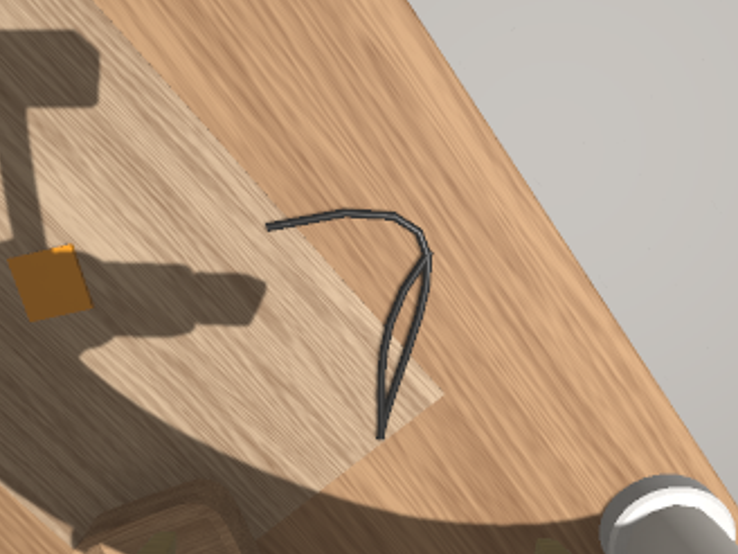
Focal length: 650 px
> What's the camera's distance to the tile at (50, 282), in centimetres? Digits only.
42.5
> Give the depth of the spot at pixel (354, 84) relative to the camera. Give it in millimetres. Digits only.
410
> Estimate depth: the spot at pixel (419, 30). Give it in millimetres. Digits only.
404
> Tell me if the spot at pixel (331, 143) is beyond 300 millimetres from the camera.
Yes.
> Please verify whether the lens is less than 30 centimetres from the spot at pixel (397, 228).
No.
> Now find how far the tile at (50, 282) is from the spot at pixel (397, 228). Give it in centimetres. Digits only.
23.5
